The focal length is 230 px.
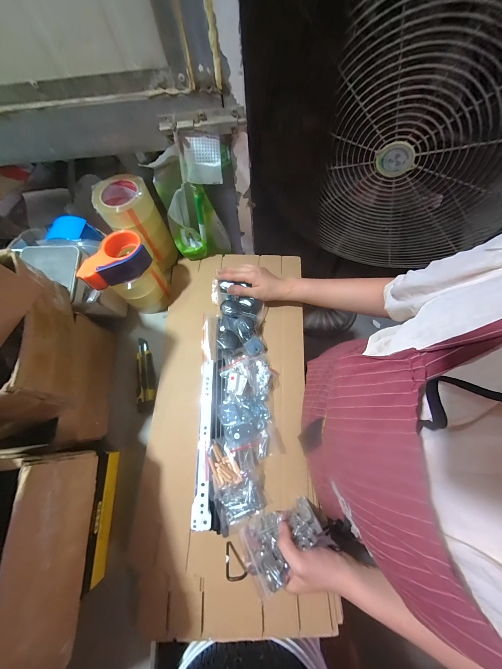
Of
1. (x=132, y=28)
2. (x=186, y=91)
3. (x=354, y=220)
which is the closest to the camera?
(x=132, y=28)

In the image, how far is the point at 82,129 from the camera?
41.1 cm

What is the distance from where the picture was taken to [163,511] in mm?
429

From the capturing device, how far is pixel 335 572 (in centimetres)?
32.9

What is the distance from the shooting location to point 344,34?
0.39 meters

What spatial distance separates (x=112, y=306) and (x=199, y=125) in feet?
1.35

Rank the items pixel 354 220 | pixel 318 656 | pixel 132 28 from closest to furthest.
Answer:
pixel 132 28 < pixel 318 656 < pixel 354 220

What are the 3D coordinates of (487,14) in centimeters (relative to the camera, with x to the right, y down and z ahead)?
(30.4, -41.2, 29.7)

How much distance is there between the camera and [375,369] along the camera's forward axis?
225 mm

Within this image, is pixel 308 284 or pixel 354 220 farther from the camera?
pixel 354 220

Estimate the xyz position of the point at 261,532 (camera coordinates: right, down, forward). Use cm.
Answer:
(1.8, 33.6, 39.2)

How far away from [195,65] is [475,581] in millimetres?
645

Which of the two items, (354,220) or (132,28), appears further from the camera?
(354,220)

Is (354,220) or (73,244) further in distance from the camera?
(354,220)

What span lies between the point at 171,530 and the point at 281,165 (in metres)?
0.91

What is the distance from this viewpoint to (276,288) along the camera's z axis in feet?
1.71

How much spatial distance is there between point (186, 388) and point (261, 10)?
0.73 metres

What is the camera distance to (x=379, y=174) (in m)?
0.52

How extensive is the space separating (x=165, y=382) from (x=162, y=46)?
1.825 ft

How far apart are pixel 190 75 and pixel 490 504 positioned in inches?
23.88

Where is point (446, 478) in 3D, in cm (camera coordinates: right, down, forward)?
(15.2, 11.2, 17.9)

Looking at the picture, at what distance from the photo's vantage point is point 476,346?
17.9 centimetres

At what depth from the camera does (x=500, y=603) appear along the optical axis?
143 millimetres
